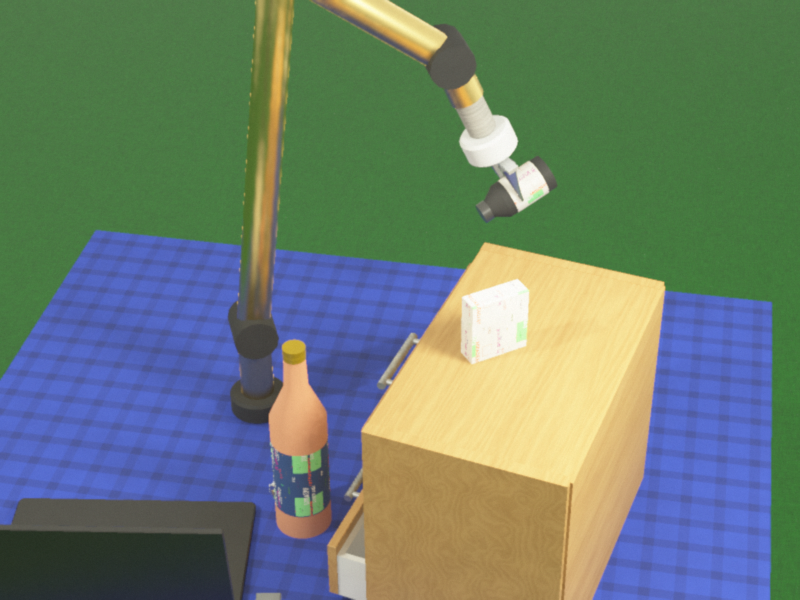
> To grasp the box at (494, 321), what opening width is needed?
0.3ft or so.
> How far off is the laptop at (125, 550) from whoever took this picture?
The camera is 6.1ft from the laptop at (125, 550).
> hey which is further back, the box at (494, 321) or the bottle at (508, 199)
That would be the bottle.
